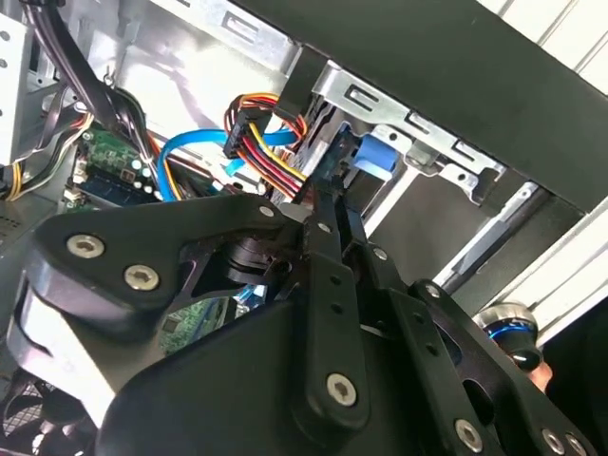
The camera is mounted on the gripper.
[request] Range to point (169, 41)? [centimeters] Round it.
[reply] Estimated at 28 cm.
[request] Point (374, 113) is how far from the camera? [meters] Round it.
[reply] Close to 0.14 m.
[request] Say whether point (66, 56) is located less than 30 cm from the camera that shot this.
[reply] yes
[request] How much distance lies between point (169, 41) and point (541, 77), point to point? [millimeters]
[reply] I'd say 252 mm.
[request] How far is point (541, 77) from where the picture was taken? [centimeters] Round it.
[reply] Estimated at 12 cm.
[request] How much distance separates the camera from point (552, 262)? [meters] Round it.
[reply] Approximately 0.38 m.
